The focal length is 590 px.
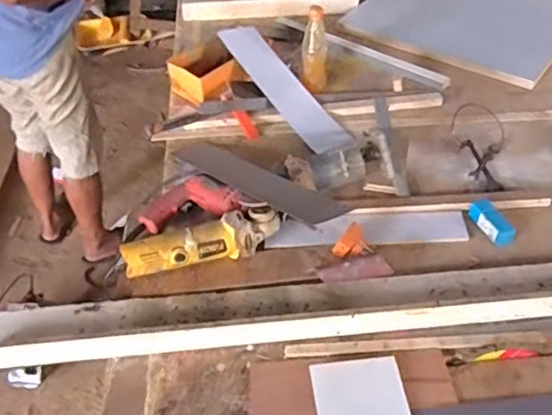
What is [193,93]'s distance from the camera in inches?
54.70

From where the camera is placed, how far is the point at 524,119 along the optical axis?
127.4 cm

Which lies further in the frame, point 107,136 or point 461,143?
point 107,136

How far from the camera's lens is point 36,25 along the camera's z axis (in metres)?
1.48

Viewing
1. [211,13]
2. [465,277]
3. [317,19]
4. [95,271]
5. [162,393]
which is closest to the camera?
[162,393]

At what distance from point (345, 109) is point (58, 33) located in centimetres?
77.1

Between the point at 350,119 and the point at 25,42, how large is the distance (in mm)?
852

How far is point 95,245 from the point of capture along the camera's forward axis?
208.7 centimetres

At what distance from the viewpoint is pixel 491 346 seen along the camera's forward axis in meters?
0.87

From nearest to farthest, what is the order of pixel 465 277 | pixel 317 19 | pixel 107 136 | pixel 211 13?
pixel 465 277 < pixel 317 19 < pixel 211 13 < pixel 107 136

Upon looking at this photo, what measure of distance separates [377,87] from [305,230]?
1.841 ft

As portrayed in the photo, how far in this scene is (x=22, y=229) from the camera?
226.0cm

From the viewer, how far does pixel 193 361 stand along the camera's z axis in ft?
2.90

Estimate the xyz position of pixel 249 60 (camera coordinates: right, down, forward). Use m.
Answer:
(-0.062, -0.337, 1.354)

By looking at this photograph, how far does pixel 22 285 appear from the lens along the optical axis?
1834 millimetres

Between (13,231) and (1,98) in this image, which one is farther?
(13,231)

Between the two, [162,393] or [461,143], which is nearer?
[162,393]

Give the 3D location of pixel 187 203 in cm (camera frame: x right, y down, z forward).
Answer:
(-16.0, -0.7, 107.7)

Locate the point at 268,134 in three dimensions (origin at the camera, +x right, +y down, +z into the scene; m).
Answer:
(-0.016, -0.155, 1.265)

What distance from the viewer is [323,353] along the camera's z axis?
0.87m

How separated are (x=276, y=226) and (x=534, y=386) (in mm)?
459

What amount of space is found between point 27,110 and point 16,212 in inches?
23.89

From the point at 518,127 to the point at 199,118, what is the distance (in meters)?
0.68
